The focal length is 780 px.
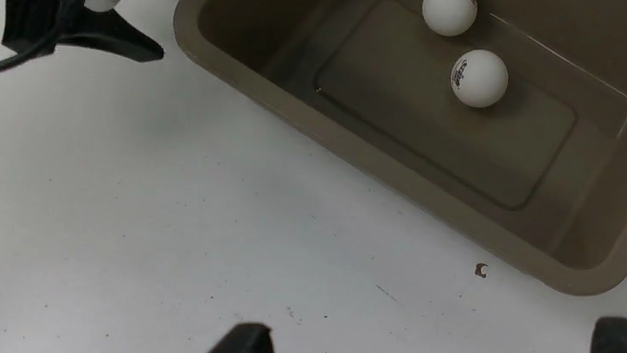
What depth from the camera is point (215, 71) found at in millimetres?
465

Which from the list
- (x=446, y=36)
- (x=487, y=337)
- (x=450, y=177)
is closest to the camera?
(x=487, y=337)

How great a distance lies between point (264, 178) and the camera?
53.7 centimetres

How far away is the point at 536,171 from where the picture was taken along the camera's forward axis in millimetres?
541

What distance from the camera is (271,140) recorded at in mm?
550

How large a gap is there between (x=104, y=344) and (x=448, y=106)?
0.28 metres

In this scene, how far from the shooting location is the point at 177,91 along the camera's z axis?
1.850ft

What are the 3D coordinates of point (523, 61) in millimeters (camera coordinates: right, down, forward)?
(158, -87, 579)

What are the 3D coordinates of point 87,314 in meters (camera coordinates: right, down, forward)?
(-0.136, 0.084, 0.498)

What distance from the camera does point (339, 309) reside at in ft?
1.64

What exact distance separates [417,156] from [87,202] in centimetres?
21.9

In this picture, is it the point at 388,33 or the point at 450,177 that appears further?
the point at 388,33

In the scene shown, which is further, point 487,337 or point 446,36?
point 446,36

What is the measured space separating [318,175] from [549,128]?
172 millimetres

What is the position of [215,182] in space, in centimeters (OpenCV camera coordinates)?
(-6.5, 0.4, 53.6)

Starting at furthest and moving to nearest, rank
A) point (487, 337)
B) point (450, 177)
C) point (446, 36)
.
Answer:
point (446, 36)
point (450, 177)
point (487, 337)

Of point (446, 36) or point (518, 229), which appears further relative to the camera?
point (446, 36)

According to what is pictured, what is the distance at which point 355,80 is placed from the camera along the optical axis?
0.57 meters

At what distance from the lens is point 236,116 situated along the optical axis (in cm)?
55.7

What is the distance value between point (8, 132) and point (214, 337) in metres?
0.20

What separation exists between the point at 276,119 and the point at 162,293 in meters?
0.14

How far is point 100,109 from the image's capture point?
21.92 inches

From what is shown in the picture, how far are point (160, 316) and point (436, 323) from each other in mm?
172
